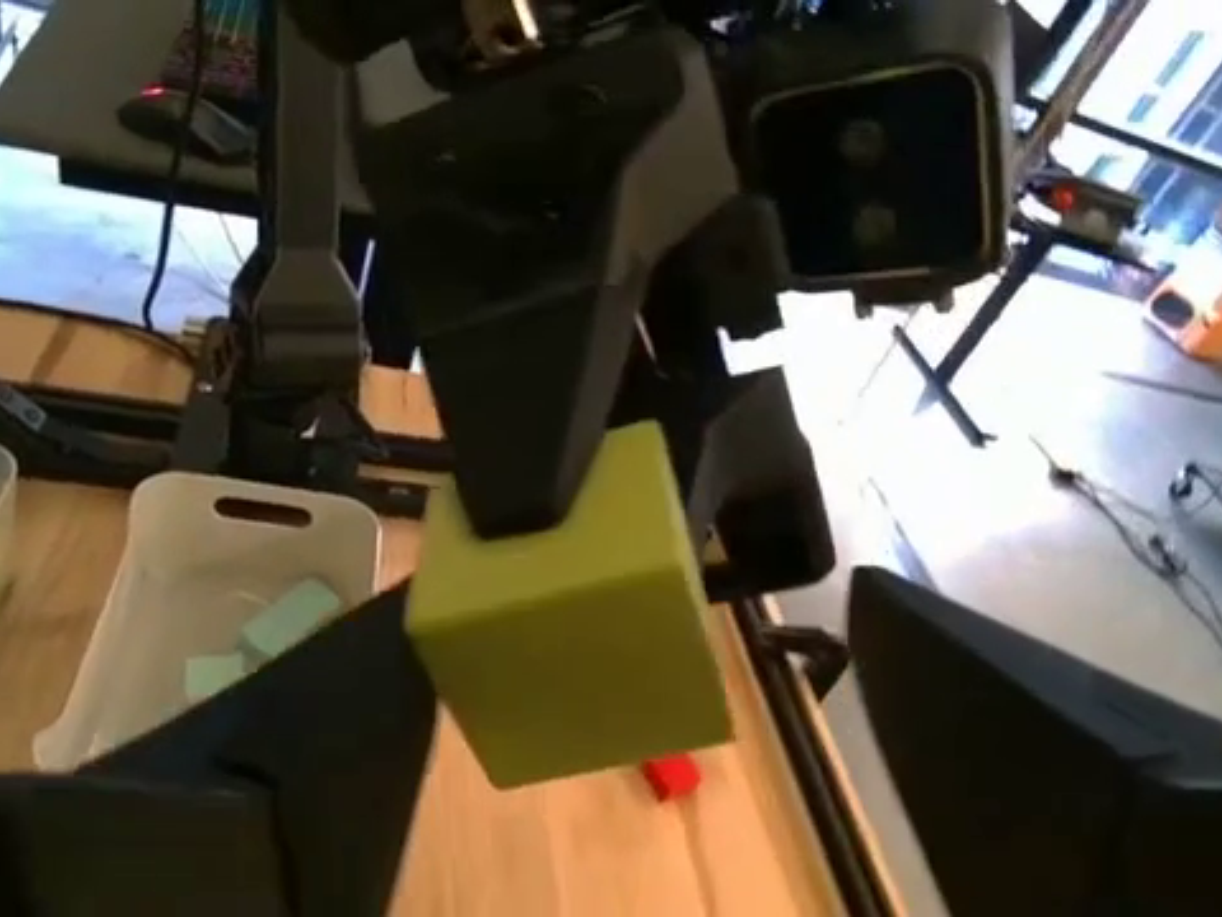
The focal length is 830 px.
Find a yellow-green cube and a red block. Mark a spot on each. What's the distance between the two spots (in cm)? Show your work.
Yellow-green cube: pixel (553, 622), depth ≈ 8.9 cm
Red block: pixel (673, 785), depth ≈ 51.7 cm
Difference in the image plane ≈ 19.7 cm
Depth difference = 51.7 - 8.9 = 42.8 cm
Distance = √(difference in the image plane² + depth difference²) = √(19.7² + 42.8²) = 47.1 cm
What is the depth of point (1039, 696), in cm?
6.9
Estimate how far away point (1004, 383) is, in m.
3.476
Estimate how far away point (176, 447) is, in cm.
56.7
